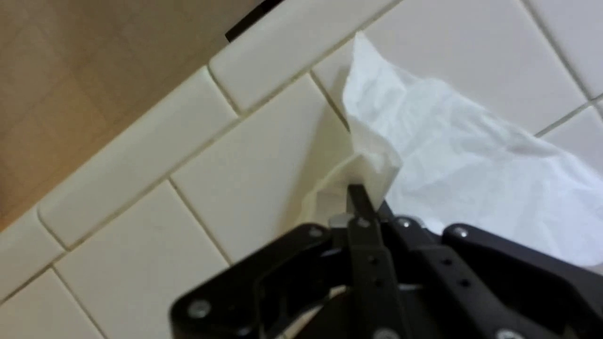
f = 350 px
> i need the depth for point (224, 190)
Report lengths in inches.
8.4 inches
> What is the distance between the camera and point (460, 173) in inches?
7.3 inches
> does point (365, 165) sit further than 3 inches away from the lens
yes
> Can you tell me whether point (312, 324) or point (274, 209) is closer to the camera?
point (312, 324)
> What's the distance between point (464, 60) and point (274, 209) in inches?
5.3 inches
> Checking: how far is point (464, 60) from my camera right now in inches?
7.3 inches
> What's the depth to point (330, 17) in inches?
7.5 inches
